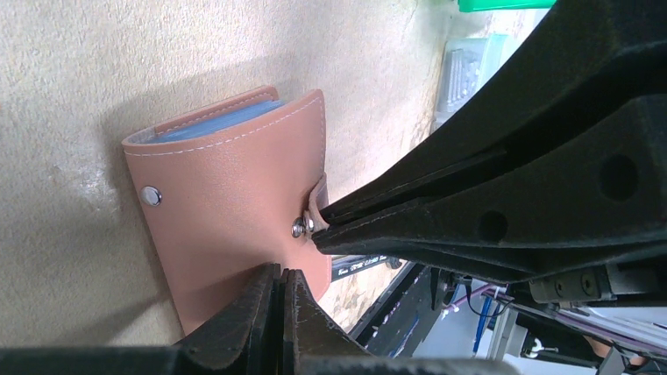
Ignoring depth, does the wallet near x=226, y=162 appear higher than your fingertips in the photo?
Yes.
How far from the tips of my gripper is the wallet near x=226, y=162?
The wallet is 5.3 cm away.
